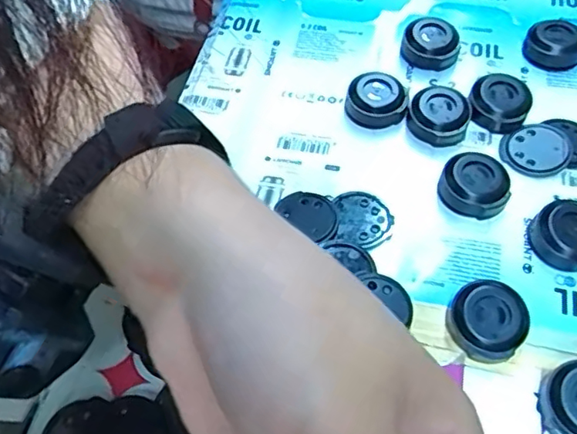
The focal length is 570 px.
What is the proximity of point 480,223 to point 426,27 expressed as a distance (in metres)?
0.118

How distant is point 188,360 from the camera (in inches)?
5.16

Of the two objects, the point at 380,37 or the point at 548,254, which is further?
the point at 380,37

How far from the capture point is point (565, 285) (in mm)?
239

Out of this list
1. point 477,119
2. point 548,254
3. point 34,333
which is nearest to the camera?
point 34,333

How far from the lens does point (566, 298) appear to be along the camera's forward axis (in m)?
0.237

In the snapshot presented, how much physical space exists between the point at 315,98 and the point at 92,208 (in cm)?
16.4

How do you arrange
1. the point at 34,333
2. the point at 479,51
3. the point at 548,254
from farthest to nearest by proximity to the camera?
1. the point at 479,51
2. the point at 548,254
3. the point at 34,333

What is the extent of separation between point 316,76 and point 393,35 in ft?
0.179

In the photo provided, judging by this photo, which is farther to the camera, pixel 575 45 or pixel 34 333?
pixel 575 45

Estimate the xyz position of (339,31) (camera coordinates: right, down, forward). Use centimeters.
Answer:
(2.9, -10.7, 32.4)

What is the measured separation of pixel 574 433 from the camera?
20.1 centimetres

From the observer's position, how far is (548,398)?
0.208 m

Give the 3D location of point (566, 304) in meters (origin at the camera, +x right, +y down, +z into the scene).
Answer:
(0.115, 0.036, 0.235)

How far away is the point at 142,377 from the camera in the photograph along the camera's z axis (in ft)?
0.748

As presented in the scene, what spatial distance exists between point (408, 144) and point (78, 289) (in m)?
0.181

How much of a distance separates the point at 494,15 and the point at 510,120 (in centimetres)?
9.0

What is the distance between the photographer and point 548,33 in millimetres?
299

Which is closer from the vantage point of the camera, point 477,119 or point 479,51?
point 477,119

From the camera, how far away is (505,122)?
276 mm

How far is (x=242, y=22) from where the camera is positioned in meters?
0.332

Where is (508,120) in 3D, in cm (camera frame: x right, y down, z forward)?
(10.7, -4.7, 27.6)

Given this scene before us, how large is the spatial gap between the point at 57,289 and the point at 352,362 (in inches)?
4.06
